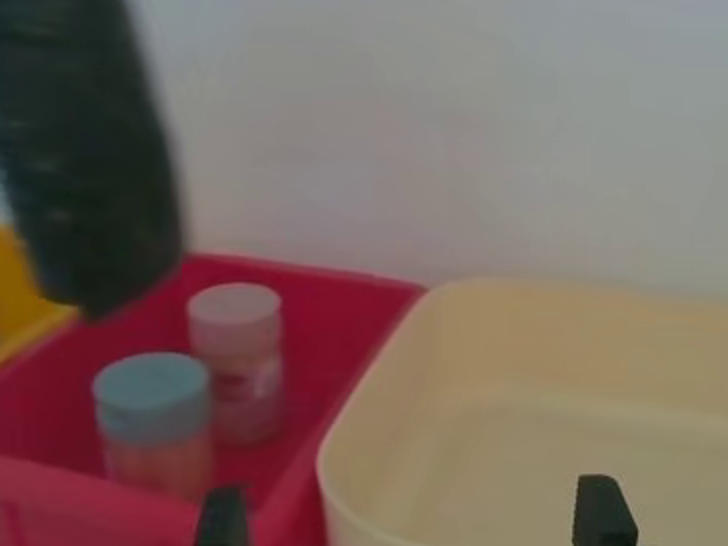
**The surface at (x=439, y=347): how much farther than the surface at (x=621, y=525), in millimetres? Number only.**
277

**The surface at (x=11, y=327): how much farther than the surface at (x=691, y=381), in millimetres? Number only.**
99

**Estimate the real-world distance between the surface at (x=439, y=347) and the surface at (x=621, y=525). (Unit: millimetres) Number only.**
277

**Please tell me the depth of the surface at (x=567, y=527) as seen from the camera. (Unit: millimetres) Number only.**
351

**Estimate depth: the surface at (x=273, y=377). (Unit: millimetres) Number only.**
398

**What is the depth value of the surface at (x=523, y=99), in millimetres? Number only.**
437

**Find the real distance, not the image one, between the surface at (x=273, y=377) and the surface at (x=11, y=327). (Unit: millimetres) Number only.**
215

